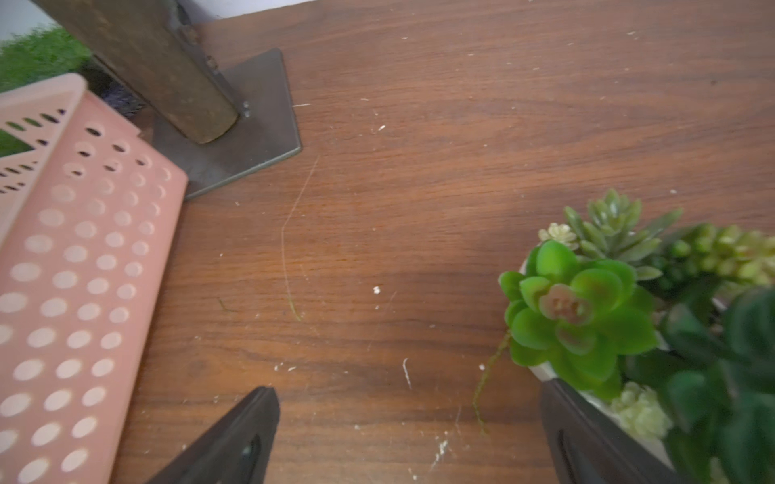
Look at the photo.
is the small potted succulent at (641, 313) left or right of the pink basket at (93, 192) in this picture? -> right
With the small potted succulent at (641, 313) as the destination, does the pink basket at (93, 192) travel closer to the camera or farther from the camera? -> closer
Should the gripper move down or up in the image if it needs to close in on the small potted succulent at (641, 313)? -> up
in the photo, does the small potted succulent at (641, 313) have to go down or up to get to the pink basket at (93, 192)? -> up
